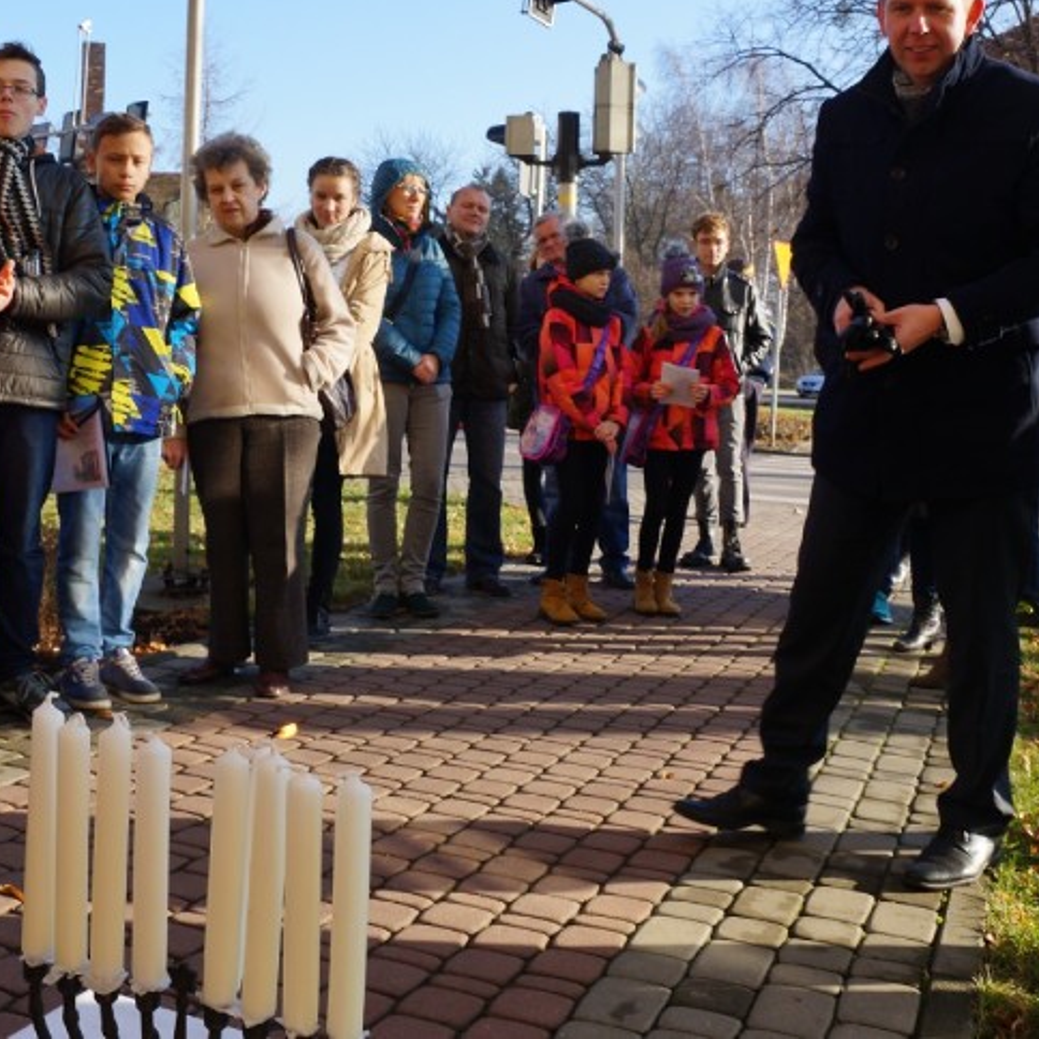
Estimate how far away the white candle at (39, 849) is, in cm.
243.6
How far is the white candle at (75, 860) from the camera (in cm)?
238.5
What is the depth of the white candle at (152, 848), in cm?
228.7
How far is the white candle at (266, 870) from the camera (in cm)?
217.6
